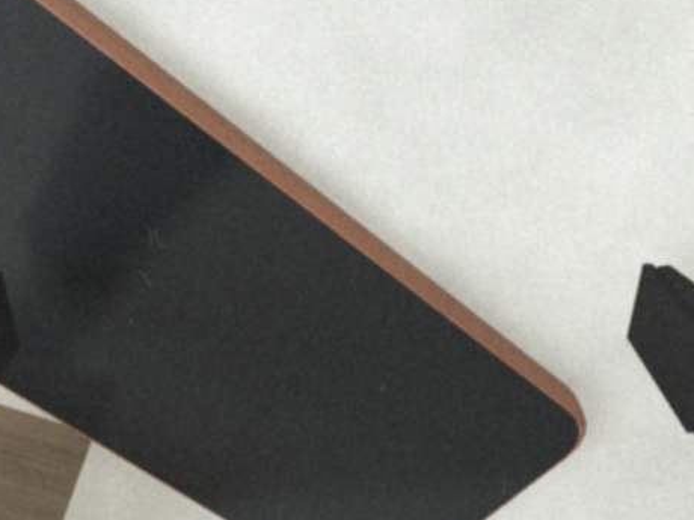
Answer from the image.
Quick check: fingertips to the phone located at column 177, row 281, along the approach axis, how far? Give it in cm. 0.9
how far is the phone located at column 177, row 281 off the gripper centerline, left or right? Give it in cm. left by 2.7
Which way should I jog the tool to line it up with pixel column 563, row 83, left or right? right
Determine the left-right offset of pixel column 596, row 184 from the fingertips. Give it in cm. right by 5.1
